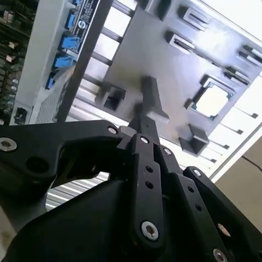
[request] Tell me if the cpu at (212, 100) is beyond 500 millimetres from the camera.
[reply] No.
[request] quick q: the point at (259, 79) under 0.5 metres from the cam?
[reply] Yes.
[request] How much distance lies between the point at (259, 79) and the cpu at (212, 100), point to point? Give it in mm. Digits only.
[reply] 87
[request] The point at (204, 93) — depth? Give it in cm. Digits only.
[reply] 34.7
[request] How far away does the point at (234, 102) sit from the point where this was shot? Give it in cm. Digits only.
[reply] 36.7
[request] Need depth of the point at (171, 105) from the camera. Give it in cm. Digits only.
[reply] 37.5
